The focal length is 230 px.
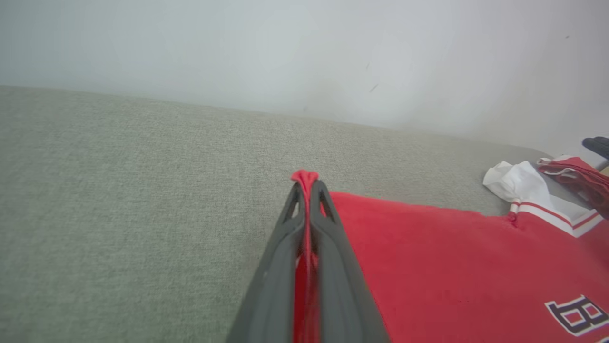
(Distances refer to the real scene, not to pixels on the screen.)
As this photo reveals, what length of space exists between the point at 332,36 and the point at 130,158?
348mm

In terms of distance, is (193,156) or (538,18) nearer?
(193,156)

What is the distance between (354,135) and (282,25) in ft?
0.679

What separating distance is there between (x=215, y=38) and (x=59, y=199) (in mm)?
303

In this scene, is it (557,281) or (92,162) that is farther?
(557,281)

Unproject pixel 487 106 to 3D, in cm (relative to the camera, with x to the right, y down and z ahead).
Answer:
(44.9, -18.5, 55.0)

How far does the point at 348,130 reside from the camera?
31.8 cm

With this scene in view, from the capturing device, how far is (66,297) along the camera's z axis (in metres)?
0.104

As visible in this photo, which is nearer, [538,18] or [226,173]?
[226,173]

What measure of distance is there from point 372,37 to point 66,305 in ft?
1.562

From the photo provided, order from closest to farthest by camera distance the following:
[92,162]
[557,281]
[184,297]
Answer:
1. [184,297]
2. [92,162]
3. [557,281]

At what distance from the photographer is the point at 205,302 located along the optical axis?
119mm

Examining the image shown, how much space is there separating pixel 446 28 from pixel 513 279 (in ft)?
1.405

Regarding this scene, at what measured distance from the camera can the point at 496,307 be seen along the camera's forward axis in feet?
0.514

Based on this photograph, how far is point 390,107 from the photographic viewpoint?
19.50 inches

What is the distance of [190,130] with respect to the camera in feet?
0.711

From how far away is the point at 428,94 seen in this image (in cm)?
49.2

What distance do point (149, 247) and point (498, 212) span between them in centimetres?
34.0

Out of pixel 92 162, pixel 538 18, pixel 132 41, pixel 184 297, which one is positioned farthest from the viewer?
pixel 538 18

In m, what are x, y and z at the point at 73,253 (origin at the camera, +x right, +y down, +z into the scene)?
(-0.125, 0.039, 0.117)

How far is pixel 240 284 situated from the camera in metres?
0.130

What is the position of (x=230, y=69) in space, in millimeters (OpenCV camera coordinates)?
(-123, -183, 373)

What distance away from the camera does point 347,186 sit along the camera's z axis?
0.708 feet
